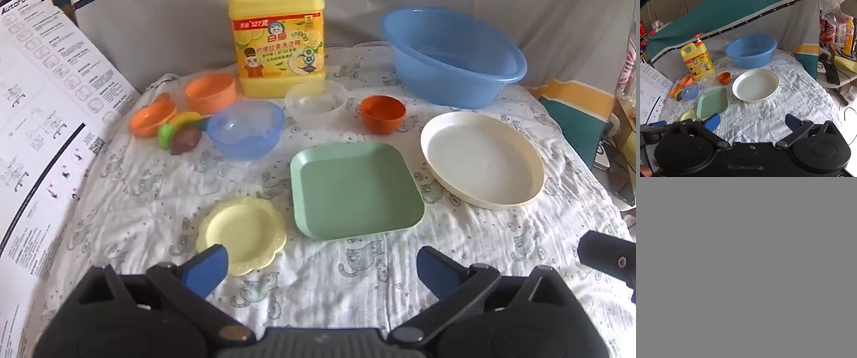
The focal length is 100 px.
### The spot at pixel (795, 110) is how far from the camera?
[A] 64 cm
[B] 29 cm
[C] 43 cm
B

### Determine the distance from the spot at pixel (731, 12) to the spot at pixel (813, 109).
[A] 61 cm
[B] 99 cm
A

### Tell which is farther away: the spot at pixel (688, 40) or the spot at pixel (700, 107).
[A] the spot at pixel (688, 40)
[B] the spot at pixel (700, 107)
A

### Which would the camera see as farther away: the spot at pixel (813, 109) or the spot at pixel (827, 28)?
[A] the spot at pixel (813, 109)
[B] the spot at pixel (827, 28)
B

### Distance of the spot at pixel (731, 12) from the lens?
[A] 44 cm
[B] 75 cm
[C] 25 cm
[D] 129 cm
A

